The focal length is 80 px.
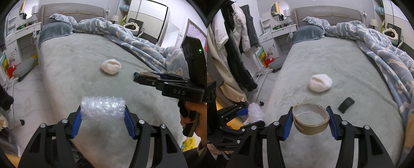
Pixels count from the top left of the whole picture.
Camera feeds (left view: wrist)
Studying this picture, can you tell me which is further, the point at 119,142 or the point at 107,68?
the point at 107,68

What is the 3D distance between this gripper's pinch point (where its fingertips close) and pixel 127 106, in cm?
9.0

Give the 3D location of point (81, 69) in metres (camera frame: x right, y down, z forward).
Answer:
(-0.078, -0.058, 0.272)

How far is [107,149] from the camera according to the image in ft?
0.398

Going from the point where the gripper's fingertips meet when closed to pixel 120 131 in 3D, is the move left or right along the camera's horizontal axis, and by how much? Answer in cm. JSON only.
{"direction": "right", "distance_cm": 3.8}

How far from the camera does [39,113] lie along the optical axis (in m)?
0.489

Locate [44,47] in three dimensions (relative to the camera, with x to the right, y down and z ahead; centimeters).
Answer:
(-44.6, -29.1, 43.2)

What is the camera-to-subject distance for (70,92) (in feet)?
0.668

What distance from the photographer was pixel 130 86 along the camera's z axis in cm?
24.8

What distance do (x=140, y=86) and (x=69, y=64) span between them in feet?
0.922

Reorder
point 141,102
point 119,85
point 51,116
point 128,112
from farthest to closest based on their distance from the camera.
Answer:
1. point 51,116
2. point 119,85
3. point 141,102
4. point 128,112

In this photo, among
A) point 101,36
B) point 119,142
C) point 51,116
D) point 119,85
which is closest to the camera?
point 119,142

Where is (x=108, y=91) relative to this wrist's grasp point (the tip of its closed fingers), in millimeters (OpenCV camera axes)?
(17, -18, 87)

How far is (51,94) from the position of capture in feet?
0.725

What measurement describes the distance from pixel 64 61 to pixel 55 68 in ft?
0.169

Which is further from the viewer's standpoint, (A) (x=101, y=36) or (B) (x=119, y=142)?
(A) (x=101, y=36)

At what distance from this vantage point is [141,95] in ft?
0.743

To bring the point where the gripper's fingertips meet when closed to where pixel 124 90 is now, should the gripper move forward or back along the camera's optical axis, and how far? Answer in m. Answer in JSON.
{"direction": "forward", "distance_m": 0.098}

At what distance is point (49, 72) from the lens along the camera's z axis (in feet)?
0.864

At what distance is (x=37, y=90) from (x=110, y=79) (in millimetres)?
801

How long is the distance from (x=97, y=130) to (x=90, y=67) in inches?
8.52

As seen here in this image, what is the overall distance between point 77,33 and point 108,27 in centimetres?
35.1

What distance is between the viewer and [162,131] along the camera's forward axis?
0.050 m

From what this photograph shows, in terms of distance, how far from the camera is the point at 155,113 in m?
0.185

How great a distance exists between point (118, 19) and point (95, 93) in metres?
2.492

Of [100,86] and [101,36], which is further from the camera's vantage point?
[101,36]

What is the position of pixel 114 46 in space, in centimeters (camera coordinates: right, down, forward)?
(9.0, -29.0, 53.7)
